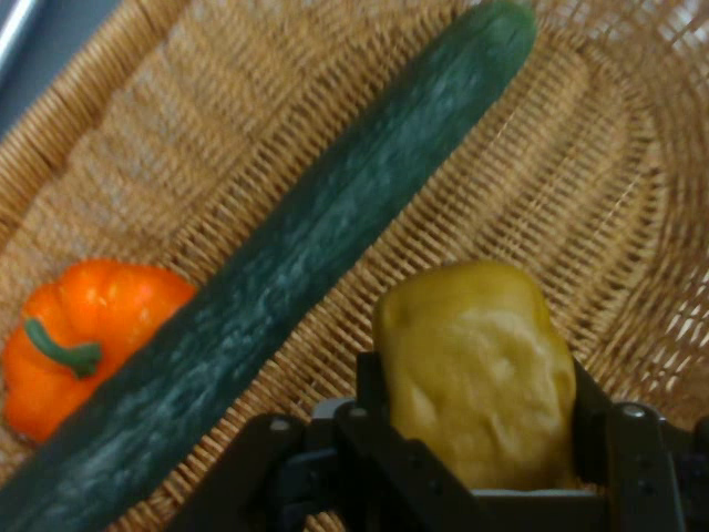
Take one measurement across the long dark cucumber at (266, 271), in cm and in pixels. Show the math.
Real size ≈ 3.3 cm
Edges: (241, 247), (307, 311)
Size in pixels = √((307 − 241)² + (311 − 247)²) = 92 px
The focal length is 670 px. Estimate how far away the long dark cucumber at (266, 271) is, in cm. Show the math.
Depth = focal length × real size / size in pixels = 670 × 3.3 / 92 = 24.0 cm
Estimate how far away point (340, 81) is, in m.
0.308
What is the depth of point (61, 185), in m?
0.276
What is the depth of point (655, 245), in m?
0.286
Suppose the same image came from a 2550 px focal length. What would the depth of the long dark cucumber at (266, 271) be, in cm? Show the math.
Depth = focal length × real size / size in pixels = 2550 × 3.3 / 92 = 91.5 cm
